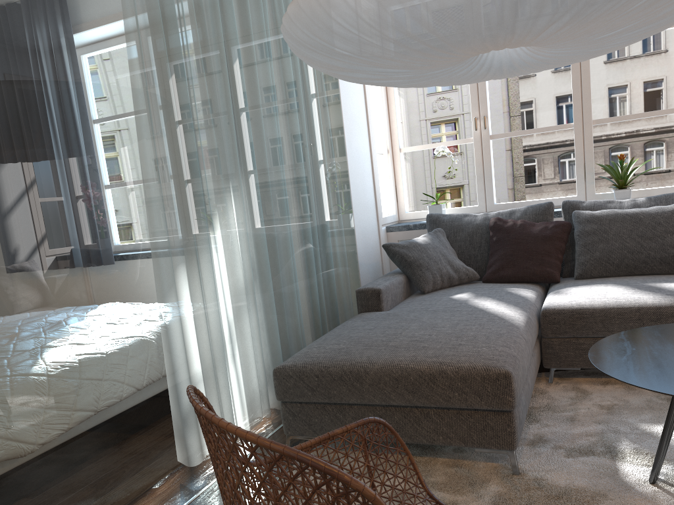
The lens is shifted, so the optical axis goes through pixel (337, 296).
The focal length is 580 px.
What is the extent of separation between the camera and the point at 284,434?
272cm

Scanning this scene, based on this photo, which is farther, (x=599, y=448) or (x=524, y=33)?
(x=599, y=448)

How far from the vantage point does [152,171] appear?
2.07 m

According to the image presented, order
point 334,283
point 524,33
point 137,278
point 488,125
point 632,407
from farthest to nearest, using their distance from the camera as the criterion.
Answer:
point 488,125, point 334,283, point 632,407, point 137,278, point 524,33

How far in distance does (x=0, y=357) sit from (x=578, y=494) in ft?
5.85

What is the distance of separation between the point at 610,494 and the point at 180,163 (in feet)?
6.25

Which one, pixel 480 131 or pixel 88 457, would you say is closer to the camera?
pixel 88 457

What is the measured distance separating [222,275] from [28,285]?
0.91 metres

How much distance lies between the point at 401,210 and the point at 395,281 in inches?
54.4

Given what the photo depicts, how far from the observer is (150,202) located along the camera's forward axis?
6.73 ft

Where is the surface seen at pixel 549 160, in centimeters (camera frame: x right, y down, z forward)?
(2050, -1312, 5604)

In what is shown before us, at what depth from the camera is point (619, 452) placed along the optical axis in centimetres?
217

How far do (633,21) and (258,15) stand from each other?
174 centimetres

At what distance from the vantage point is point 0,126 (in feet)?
5.05

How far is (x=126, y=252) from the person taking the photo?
6.36ft

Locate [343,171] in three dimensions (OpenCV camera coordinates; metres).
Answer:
(0.04, -0.79, 3.67)

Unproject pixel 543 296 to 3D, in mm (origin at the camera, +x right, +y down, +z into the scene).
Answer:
(1185, 4, 3341)

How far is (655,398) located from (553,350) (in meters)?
0.49

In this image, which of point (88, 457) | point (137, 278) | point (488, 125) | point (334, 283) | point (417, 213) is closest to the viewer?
point (88, 457)

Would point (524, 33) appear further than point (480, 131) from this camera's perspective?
No

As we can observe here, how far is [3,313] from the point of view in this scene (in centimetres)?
153

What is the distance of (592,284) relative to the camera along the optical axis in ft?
10.4

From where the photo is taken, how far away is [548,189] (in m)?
56.5
